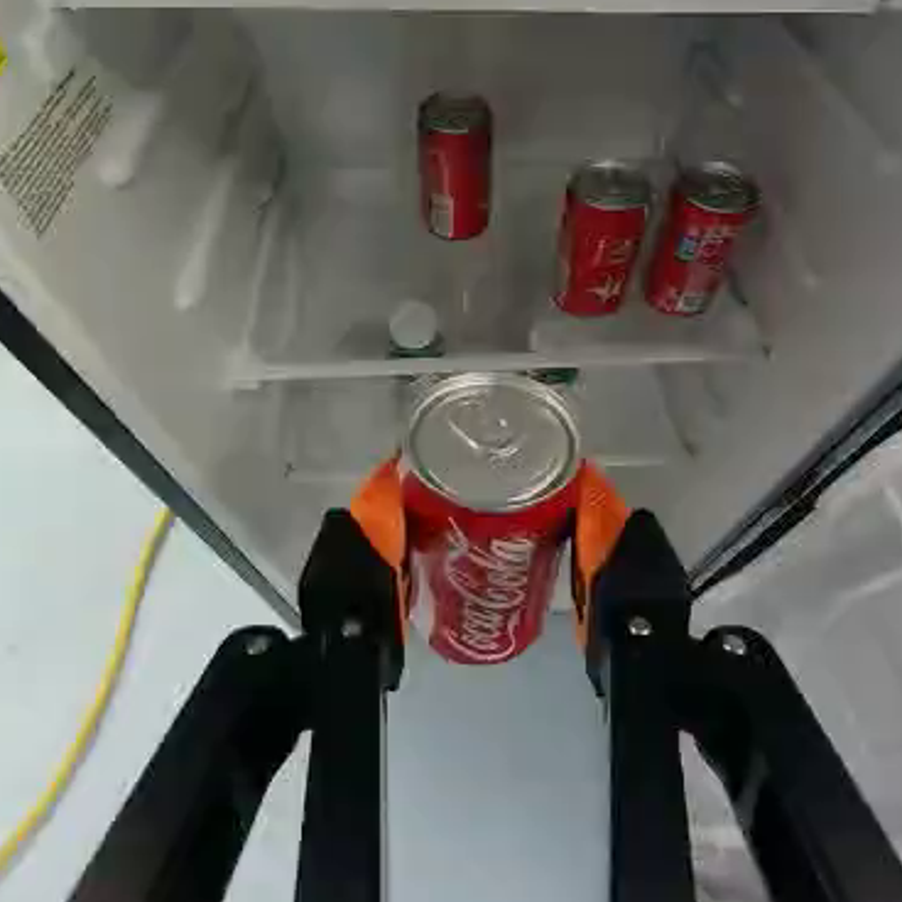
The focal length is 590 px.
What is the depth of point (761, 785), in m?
0.103
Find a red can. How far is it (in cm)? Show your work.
Position in the image: (454, 123)
Endpoints: (454, 94), (454, 238)
Span in the image = 238 - 94 = 144 px
True span ~ 10.6 cm
Distance = focal length * true span / span in the image = 590 * 10.6 / 144 = 43.4 cm
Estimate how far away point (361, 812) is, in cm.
9.3
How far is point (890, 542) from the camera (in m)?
0.253
